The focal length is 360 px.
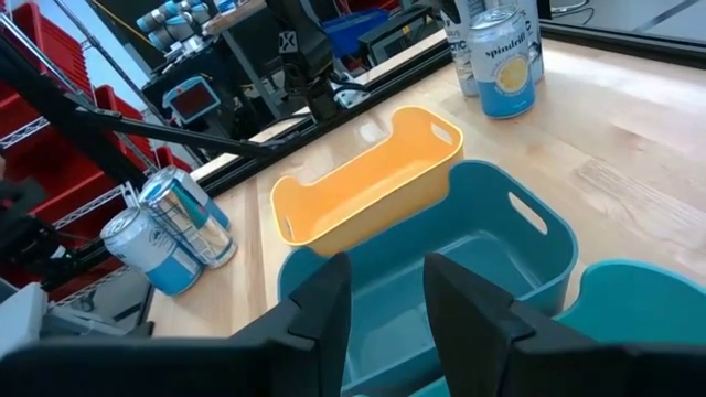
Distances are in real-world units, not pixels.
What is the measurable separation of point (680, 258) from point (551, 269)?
91 mm

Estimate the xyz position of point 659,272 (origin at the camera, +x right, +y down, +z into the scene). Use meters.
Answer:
(0.154, 0.036, 0.179)

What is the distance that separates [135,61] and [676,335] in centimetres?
397.4

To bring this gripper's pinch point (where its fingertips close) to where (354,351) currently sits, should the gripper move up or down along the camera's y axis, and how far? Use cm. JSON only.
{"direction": "down", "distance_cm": 11.2}

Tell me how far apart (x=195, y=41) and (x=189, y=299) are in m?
2.573

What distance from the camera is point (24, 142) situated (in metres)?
1.386

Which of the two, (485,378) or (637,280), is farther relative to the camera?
(637,280)

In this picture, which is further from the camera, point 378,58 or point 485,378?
point 378,58

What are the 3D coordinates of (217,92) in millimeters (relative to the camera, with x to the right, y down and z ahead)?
(-1005, -805, 2620)

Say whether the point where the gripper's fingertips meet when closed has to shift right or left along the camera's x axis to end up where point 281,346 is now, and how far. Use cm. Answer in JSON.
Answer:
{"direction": "left", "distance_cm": 1.8}

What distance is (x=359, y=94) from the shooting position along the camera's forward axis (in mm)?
681

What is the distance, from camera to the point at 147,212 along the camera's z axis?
437mm

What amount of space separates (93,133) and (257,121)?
8.048 feet

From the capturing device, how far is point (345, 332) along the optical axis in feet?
0.286

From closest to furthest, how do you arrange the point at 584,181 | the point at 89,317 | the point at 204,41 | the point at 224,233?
the point at 584,181
the point at 224,233
the point at 89,317
the point at 204,41

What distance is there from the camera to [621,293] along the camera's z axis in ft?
0.644

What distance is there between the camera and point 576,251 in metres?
0.205

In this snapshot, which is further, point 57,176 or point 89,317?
point 57,176

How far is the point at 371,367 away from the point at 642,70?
17.94 inches

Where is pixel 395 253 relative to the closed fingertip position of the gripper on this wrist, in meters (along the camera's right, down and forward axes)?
(0.029, 0.031, 0.233)

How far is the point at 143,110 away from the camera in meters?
1.994

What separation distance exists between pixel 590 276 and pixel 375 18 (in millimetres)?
2819

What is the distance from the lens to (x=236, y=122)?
283.3 centimetres

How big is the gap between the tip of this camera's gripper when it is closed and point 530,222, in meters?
0.200

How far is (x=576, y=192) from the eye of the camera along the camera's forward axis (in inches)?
13.19

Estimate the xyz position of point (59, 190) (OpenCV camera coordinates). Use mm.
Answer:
(-1245, -47, 1490)

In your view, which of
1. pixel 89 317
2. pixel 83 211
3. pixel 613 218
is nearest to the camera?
pixel 613 218
